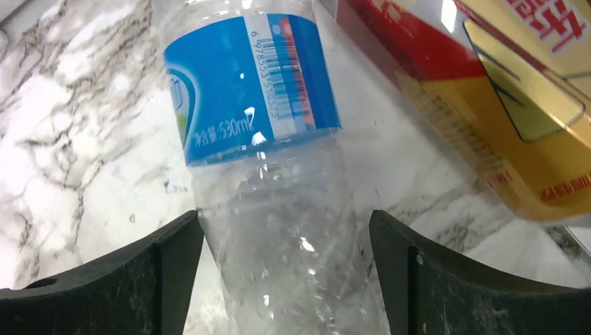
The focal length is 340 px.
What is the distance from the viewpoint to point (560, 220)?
4.70 inches

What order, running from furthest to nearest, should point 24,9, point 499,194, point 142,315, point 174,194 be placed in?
point 24,9
point 174,194
point 499,194
point 142,315

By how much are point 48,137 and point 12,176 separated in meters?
0.031

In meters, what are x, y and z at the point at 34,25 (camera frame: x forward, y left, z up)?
(0.200, 0.153, 0.083)

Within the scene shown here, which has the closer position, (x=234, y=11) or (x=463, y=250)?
(x=234, y=11)

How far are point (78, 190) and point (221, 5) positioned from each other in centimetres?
13.9

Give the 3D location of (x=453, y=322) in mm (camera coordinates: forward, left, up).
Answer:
(69, -33, -32)

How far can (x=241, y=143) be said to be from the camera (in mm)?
108

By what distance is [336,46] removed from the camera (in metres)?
0.175

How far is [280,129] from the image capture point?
10.8 centimetres

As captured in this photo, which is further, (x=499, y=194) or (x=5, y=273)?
(x=5, y=273)

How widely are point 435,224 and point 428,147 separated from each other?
1.48 inches

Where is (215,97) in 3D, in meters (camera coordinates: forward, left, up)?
(0.108, 0.025, 0.022)

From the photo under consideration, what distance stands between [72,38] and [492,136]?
22.1cm

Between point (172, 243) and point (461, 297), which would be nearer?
point (461, 297)

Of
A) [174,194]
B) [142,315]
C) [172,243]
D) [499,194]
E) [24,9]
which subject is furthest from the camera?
[24,9]

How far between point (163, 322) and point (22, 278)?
140 millimetres

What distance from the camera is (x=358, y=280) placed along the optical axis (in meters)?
0.162

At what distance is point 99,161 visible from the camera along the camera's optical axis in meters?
0.187

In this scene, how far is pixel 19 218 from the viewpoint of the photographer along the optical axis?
0.625 feet

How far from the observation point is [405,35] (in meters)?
0.119

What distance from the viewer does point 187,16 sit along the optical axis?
11.2 centimetres

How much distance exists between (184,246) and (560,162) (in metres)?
0.132
